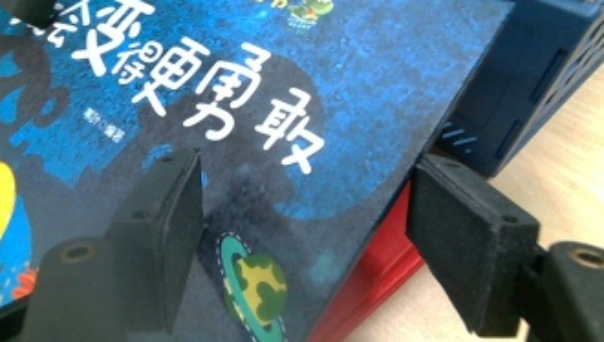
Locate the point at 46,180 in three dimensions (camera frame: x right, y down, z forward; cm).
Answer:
(-8.5, 0.3, 12.6)

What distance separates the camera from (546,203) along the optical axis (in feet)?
0.616

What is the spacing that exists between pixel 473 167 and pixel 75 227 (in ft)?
0.565

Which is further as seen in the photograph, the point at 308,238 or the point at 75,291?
the point at 308,238

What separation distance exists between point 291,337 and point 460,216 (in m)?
0.042

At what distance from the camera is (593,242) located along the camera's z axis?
0.581 ft

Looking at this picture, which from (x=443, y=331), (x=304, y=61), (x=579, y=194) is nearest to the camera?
(x=304, y=61)

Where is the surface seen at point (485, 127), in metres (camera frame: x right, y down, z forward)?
(0.079, -0.019, 0.178)

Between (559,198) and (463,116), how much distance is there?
58mm

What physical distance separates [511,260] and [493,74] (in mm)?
108

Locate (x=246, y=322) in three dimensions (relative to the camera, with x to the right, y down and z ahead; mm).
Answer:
(-12, 33, 88)

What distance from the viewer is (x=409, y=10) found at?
0.108m

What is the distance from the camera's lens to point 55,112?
141 millimetres

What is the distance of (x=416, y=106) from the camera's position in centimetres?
9.6

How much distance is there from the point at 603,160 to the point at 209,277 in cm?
19.8

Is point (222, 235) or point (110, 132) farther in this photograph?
point (110, 132)

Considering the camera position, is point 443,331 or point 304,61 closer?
point 304,61

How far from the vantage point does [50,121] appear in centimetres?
14.0

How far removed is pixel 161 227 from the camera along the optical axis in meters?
0.064

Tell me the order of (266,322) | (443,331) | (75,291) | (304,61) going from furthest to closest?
(443,331), (304,61), (266,322), (75,291)

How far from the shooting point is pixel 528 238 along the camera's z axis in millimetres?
70

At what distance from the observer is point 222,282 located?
0.092 metres

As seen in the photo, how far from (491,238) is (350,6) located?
78 mm
